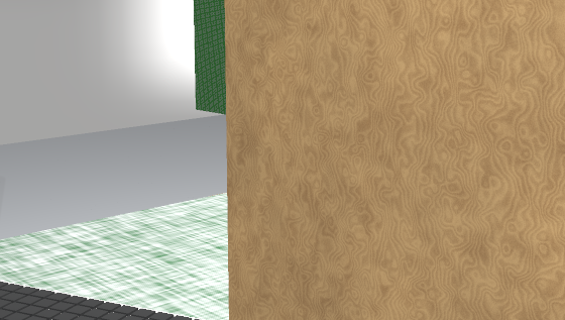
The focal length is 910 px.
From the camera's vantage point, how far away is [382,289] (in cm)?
52.1

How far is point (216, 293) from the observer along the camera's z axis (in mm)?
914

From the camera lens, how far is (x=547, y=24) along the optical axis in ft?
1.353

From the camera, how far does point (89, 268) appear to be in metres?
0.990

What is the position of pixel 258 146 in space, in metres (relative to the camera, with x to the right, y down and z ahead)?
(-0.015, -0.009, 0.594)

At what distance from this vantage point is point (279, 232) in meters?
0.589

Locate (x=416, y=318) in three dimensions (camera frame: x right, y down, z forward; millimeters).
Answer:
(74, 87, 503)

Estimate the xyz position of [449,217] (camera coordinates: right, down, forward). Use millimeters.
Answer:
(87, 30, 474)

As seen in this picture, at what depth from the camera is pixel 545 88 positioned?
418 millimetres

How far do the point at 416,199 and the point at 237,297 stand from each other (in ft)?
0.637

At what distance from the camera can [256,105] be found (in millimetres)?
590

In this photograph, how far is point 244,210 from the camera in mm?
617

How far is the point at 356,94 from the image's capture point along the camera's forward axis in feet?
1.693
